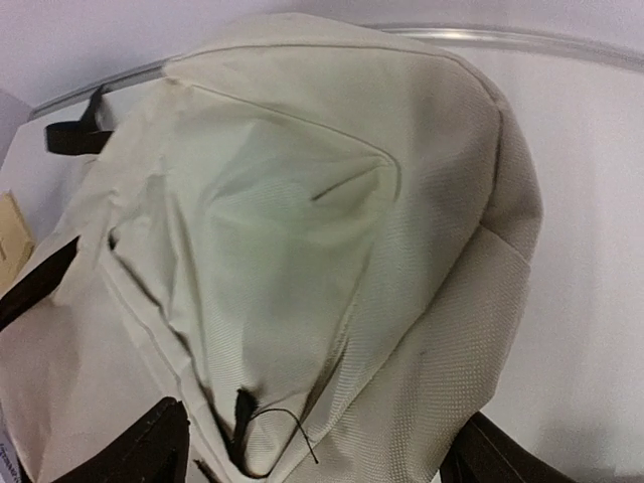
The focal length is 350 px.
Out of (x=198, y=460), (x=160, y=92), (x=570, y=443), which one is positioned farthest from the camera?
(x=160, y=92)

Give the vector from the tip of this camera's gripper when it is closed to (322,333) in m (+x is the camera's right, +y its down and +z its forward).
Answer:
(0.002, -0.002, 0.090)

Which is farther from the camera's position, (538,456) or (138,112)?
(138,112)

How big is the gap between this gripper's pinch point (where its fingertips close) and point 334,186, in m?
0.143

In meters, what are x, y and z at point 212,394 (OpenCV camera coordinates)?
(-0.066, 0.099, 0.204)

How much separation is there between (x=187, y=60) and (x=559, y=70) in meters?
0.299

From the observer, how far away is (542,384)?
160mm

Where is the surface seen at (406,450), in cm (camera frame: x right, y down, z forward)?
(2.4, 5.6, 7.9)

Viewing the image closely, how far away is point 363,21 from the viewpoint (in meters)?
0.287

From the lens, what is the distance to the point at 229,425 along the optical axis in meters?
0.190

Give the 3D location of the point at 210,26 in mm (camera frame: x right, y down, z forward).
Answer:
(-118, -245, 330)

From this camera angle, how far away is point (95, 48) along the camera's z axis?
0.383 m

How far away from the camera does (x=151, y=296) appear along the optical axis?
24.8cm

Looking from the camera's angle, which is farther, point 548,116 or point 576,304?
point 548,116

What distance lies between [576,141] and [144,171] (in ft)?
1.134

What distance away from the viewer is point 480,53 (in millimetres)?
240

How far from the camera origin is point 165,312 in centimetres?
23.8

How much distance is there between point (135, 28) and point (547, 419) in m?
0.553

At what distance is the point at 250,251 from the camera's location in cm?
21.3

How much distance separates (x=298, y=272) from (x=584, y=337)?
0.179m

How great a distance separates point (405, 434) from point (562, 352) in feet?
0.478

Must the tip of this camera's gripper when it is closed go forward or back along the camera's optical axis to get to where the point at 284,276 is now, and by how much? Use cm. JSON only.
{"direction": "forward", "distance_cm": 10.7}

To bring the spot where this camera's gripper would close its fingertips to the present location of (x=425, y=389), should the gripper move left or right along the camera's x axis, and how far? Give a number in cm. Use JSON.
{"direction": "right", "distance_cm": 2.8}

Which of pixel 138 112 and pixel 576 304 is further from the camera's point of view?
pixel 138 112

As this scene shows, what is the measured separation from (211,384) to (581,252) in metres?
0.250

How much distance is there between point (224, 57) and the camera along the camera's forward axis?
21.3cm

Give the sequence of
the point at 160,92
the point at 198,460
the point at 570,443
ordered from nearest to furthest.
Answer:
the point at 570,443
the point at 198,460
the point at 160,92
